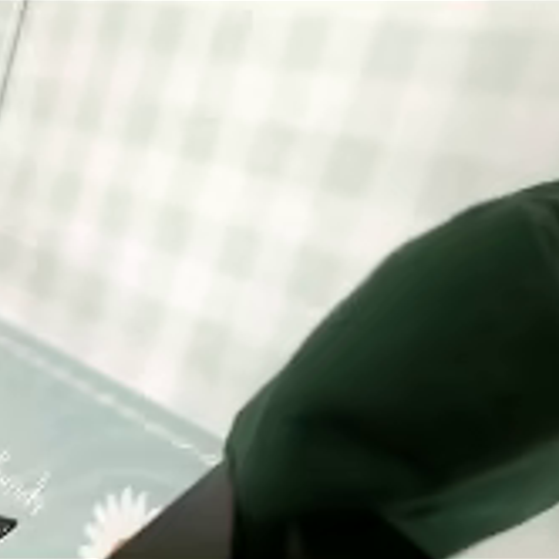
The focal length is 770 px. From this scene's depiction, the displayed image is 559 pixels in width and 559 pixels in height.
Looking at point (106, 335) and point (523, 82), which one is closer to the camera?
point (523, 82)

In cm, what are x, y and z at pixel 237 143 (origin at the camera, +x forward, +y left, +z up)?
(60.2, 3.3, 10.5)

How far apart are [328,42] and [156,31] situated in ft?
0.614

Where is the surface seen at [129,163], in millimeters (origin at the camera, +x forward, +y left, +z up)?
(678, 131, 102)

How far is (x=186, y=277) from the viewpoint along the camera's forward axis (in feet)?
2.030

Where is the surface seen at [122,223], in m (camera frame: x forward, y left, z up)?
(0.672, 0.137, 0.048)

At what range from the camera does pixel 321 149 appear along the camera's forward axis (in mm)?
553

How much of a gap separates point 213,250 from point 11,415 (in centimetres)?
29.3

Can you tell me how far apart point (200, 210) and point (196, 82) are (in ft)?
0.351

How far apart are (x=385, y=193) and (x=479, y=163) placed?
0.066m

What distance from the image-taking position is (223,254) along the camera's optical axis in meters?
0.597

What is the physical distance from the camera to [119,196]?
679 mm

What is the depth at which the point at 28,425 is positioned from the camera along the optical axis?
0.721 meters

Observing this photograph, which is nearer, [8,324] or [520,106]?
[520,106]

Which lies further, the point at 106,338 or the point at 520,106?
the point at 106,338

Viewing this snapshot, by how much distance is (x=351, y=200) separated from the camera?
53.5cm

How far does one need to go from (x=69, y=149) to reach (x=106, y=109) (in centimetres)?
5.9

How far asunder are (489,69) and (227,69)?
220 mm

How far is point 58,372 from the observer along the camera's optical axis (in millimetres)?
703

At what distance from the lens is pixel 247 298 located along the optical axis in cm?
57.8

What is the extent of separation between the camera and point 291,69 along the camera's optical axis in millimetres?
578
